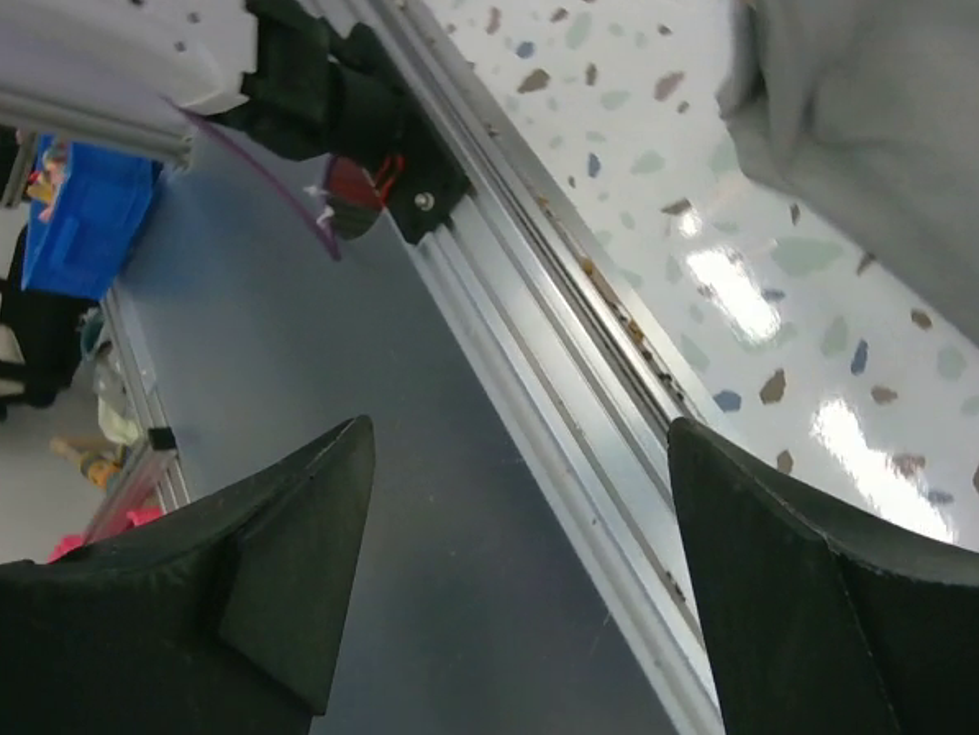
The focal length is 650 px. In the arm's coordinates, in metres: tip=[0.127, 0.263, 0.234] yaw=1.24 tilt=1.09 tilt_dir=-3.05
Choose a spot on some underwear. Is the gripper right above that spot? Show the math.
Underwear: at (907, 112)
Spot straight below the gripper: (798, 408)
Offset right in the picture ≈ 0.054 m
Offset up in the picture ≈ 0.137 m
Picture right, in the arm's axes = (cos(yaw), sin(yaw)) = (cos(1.24), sin(1.24)) = (0.325, 0.946)
Picture up, in the arm's axes = (-sin(yaw), cos(yaw)) = (-0.946, 0.325)
Move = offset right · picture right + offset up · picture up = 0.054 · (0.325, 0.946) + 0.137 · (-0.946, 0.325) = (-0.112, 0.096) m
Goal = tip + move = (0.127, 0.263) + (-0.112, 0.096) = (0.015, 0.359) m
Distance to move = √((-0.112)² + 0.096²) = 0.148 m
Lined up (within 0.02 m)? 0.148 ≥ 0.02, so no
